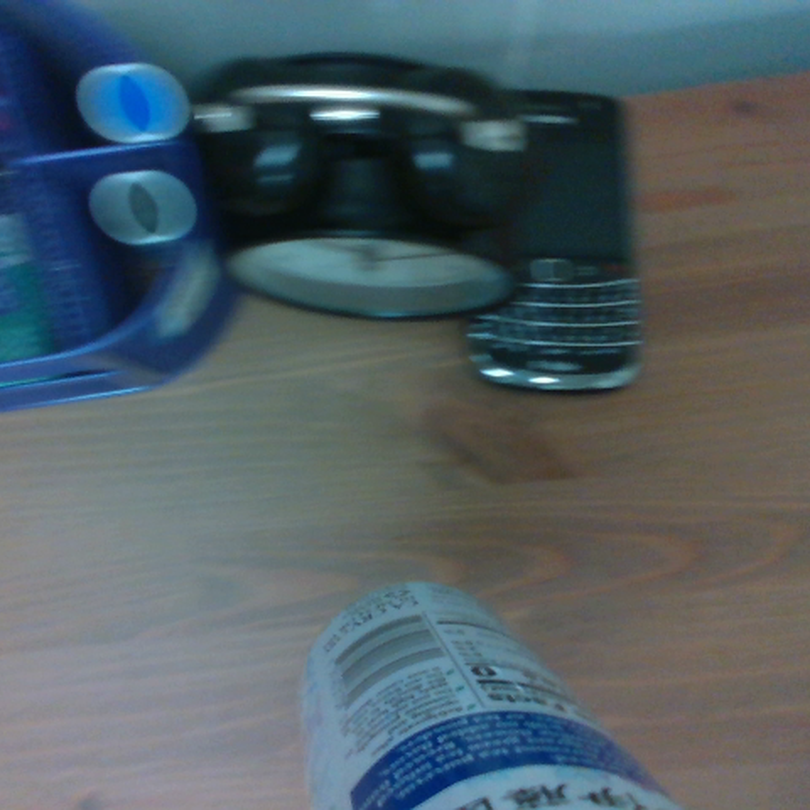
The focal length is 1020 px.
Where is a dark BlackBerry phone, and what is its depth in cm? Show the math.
Position in the image: (567, 333)
Opposite edges: (555, 91), (555, 388)
Apparent span = 388 - 91 = 297 px
True span ≈ 12.0 cm
Depth = focal length · true span / apparent span = 1020 · 12.0 / 297 = 41.2 cm
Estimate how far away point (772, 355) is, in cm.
40.2
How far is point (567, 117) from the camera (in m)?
0.41
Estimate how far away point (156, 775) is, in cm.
40.1
